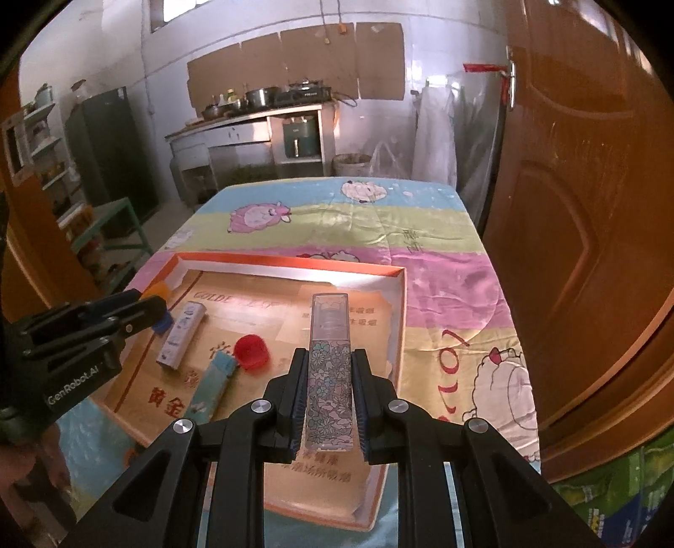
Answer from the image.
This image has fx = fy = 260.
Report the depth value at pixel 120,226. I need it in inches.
71.9 inches.

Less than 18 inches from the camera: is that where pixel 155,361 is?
Yes.

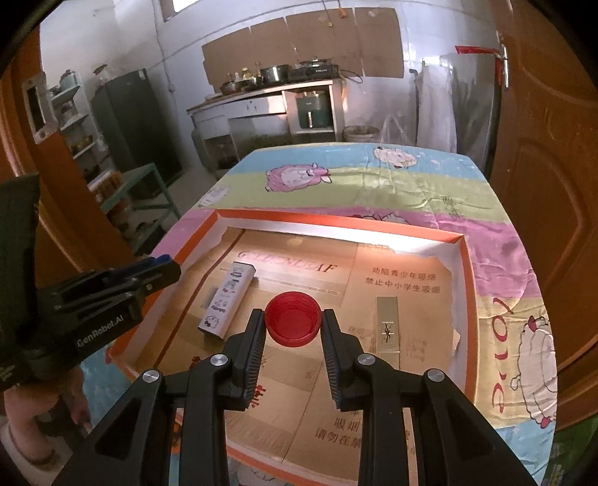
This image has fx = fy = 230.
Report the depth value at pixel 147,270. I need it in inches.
5.8 inches.

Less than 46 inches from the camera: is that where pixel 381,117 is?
No.

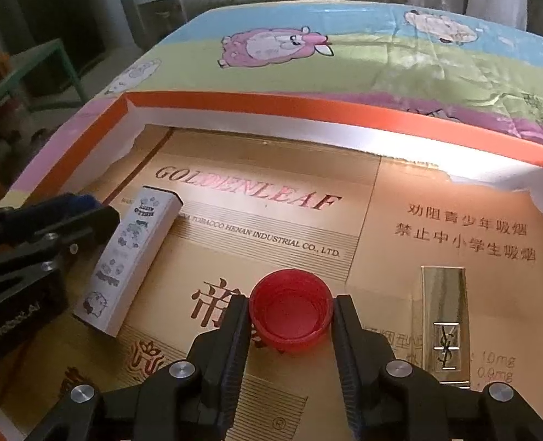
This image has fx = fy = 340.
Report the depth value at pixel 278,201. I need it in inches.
6.8 inches.

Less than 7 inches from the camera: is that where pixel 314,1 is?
No.

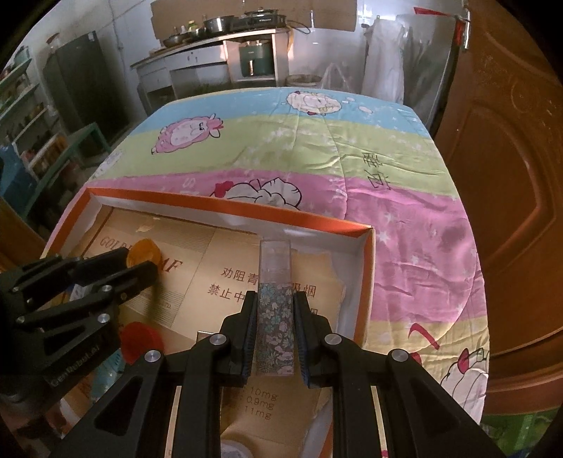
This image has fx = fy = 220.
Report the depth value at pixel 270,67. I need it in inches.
44.5 inches.

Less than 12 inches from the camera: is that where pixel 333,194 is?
Yes.

